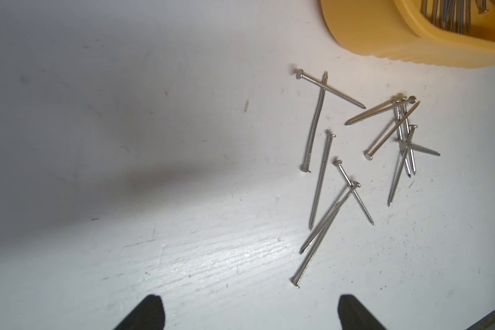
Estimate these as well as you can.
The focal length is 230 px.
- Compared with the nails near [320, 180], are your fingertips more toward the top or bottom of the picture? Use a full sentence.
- The fingertips are closer to the bottom edge than the nails near [320, 180].
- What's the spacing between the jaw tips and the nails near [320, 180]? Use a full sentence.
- Measured at the fingertips, my distance to the nails near [320, 180] is 4.6 inches.
